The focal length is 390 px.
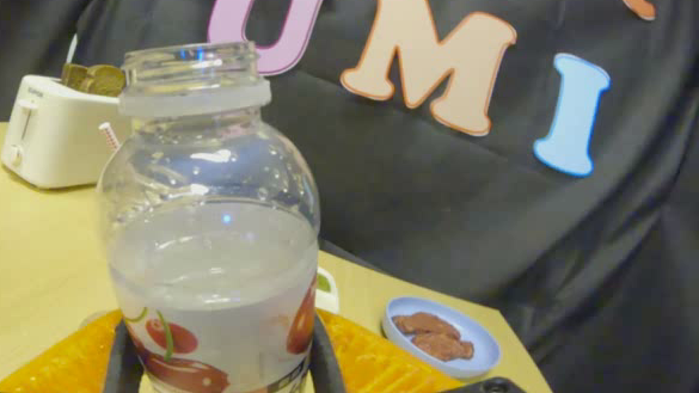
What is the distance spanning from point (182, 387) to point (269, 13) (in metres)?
0.906

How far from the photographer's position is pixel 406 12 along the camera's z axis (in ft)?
2.500

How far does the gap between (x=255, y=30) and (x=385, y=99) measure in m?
0.357

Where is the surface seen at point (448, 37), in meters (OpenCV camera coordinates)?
(0.234, -0.372, 0.761)

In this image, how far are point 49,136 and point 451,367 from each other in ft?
1.980

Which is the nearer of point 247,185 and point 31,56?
point 247,185

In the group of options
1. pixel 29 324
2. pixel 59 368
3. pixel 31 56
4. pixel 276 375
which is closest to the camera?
pixel 59 368

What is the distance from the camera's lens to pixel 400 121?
0.800m

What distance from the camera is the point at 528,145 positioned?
2.541ft

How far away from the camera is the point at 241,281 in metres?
0.091

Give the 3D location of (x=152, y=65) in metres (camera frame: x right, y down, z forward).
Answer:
(-0.045, -0.036, 0.079)

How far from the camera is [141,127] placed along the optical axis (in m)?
0.086

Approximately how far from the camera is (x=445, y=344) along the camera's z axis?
0.477 metres

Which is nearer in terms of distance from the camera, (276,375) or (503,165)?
(276,375)

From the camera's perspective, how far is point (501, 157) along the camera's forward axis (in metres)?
0.784

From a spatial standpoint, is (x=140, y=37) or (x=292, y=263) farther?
(x=140, y=37)

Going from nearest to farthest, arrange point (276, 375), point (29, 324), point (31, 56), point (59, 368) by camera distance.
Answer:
point (59, 368) → point (276, 375) → point (29, 324) → point (31, 56)

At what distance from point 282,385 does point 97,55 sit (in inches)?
44.73

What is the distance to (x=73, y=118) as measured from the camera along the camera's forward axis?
416 millimetres

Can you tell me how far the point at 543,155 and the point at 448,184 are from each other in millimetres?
228

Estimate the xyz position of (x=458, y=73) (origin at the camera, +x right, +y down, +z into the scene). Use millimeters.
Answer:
(244, -282, 771)

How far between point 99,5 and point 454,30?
0.985m

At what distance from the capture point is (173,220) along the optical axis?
8.6 cm
